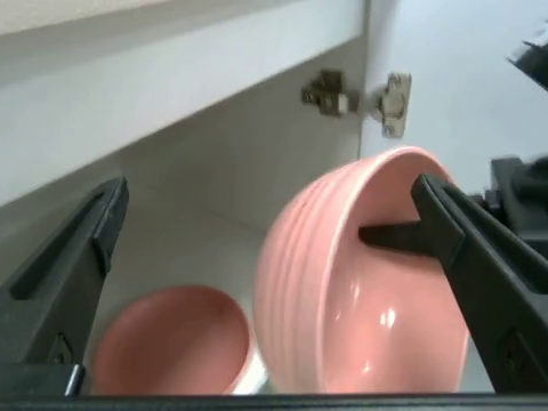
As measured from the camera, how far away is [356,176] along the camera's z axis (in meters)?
0.158

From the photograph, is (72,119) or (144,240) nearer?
(72,119)

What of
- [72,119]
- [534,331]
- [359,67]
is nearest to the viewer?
[534,331]

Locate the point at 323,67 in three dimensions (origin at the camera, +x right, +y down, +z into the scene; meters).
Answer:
(0.045, -0.128, 0.354)

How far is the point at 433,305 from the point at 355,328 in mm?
47

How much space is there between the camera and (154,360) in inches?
14.95

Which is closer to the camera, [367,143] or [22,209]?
[367,143]

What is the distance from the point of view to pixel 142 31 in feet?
0.487

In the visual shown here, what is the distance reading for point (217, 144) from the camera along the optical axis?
0.485 metres

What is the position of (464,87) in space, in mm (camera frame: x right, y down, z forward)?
(148, -93, 304)

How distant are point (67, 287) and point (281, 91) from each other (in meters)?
0.347

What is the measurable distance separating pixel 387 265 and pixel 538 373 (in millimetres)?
160

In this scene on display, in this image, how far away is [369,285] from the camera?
236 mm

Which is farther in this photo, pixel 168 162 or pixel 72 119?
pixel 168 162

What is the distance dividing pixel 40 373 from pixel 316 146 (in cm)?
36.4

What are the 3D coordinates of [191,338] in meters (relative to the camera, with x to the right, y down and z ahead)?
(-0.091, 0.146, 0.400)

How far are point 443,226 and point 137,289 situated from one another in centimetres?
44.4

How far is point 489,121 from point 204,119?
31.4cm

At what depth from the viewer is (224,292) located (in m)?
0.439

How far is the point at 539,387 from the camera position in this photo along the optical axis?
77mm

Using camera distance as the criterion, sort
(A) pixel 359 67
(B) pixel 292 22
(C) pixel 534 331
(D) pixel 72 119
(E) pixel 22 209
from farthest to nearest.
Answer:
(E) pixel 22 209 → (A) pixel 359 67 → (B) pixel 292 22 → (D) pixel 72 119 → (C) pixel 534 331

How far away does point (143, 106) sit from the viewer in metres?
0.168

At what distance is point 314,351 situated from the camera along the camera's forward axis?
0.464 feet
